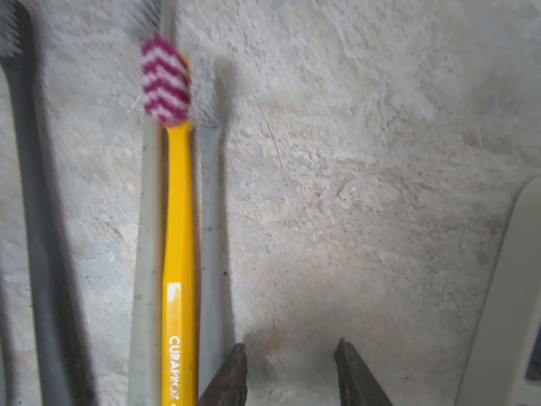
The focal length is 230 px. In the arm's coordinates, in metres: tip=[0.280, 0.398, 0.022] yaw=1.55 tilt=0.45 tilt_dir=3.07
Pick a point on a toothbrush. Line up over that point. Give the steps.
Toothbrush: pixel (165, 65)
Spot straight below the gripper: (293, 346)
Offset right in the image ≈ -0.042 m
Offset up in the image ≈ 0.097 m
Image right, in the arm's axes = (cos(yaw), sin(yaw)) = (cos(1.55), sin(1.55)) = (0.021, 1.000)
Image up, in the arm's axes = (-sin(yaw), cos(yaw)) = (-1.000, 0.021)
Move = offset right * image right + offset up * image up = -0.042 * (0.021, 1.000) + 0.097 * (-1.000, 0.021) = (-0.098, -0.040) m
Goal = tip + move = (0.280, 0.398) + (-0.098, -0.040) = (0.182, 0.358) m
Distance to move = sqrt((-0.098)^2 + (-0.040)^2) = 0.106 m
Lined up already (within 0.02 m)? 0.106 >= 0.02, so no
